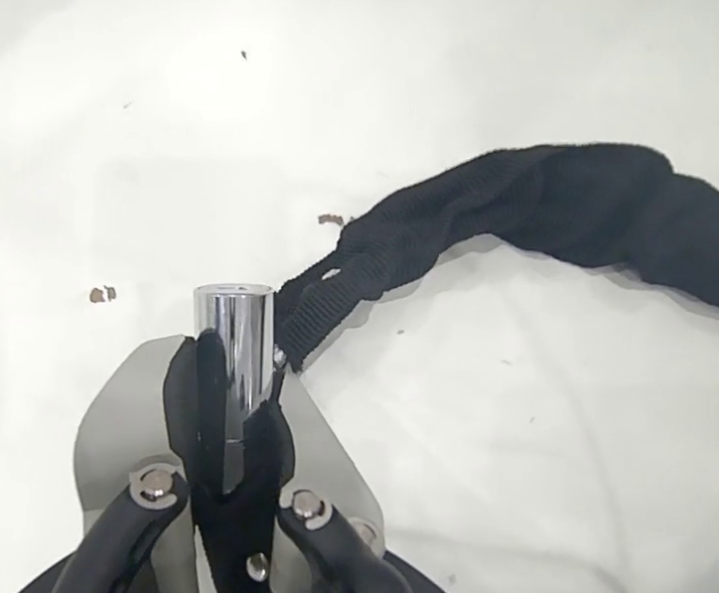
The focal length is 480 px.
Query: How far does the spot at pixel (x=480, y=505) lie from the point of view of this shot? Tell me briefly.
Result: Measured from the camera, the spot at pixel (x=480, y=505) is 0.135 meters away.
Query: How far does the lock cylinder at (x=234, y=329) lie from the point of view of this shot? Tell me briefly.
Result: Measured from the camera, the lock cylinder at (x=234, y=329) is 0.107 meters away.
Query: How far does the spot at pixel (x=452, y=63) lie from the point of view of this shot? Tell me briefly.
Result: Measured from the camera, the spot at pixel (x=452, y=63) is 0.194 meters away.
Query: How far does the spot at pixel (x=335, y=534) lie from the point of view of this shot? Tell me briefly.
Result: Measured from the camera, the spot at pixel (x=335, y=534) is 0.077 meters away.
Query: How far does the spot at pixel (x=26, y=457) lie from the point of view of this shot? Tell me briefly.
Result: Measured from the camera, the spot at pixel (x=26, y=457) is 0.124 meters away.
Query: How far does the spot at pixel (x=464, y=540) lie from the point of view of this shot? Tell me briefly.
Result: Measured from the camera, the spot at pixel (x=464, y=540) is 0.131 meters away.
